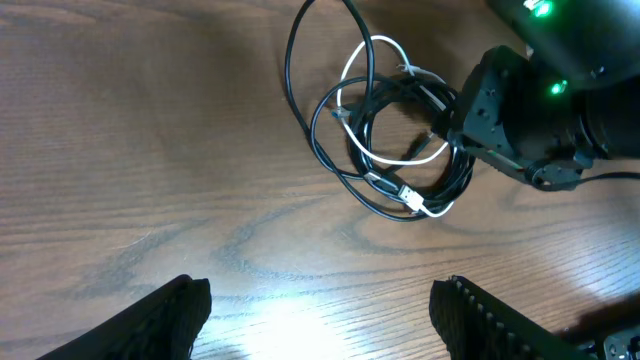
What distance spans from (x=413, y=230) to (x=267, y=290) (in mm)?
155

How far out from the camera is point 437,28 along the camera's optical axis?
358 mm

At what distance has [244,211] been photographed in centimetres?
29.0

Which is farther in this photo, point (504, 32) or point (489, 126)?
point (504, 32)

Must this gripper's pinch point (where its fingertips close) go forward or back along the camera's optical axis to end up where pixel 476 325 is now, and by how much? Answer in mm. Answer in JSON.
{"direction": "back", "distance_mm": 18}

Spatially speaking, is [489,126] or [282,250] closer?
[489,126]

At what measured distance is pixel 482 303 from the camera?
0.254 ft

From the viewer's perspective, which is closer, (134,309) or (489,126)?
(134,309)

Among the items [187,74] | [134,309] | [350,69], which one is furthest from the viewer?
[350,69]

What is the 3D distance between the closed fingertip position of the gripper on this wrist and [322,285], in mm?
217

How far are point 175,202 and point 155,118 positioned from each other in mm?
74

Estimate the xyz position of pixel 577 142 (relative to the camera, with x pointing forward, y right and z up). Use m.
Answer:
(0.165, 0.131, 0.020)

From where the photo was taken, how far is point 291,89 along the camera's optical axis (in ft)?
1.02

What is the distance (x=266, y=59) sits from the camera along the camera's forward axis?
307mm

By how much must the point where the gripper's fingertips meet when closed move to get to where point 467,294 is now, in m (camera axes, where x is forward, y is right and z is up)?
(-0.012, 0.038, 0.004)

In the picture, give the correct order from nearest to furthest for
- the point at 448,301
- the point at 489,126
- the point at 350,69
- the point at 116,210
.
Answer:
1. the point at 448,301
2. the point at 489,126
3. the point at 116,210
4. the point at 350,69

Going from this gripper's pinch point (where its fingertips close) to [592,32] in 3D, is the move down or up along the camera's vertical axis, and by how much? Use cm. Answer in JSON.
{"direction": "up", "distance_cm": 8.7}

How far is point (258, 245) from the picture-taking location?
291 mm

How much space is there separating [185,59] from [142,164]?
0.329ft

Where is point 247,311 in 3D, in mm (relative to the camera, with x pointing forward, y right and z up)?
(284, -66, -115)

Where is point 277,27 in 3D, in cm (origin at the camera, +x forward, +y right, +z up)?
(31.2, -4.3, 14.8)

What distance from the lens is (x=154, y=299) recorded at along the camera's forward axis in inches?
2.89

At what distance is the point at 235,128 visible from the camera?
29.5 centimetres

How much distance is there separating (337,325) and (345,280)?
0.137ft

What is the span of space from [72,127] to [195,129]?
9.5 cm

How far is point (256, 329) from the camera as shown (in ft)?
0.93

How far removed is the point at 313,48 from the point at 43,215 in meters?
0.27
